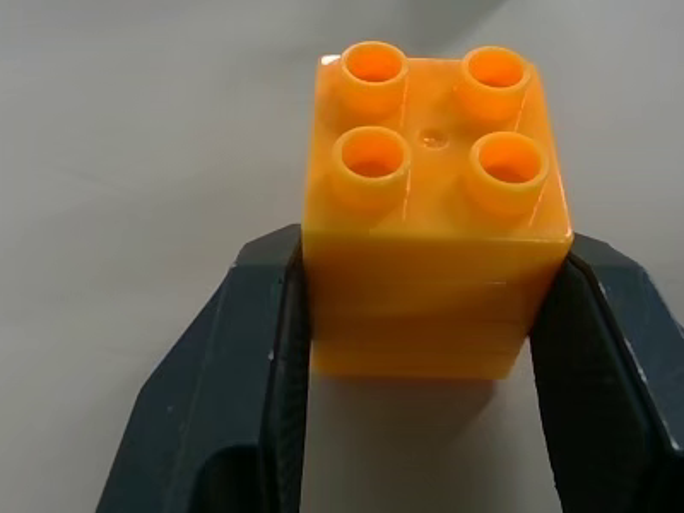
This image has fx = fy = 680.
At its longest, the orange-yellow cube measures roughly 4.4 centimeters.
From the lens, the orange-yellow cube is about 7.8 centimeters away.
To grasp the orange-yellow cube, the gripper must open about 3.1 centimeters.
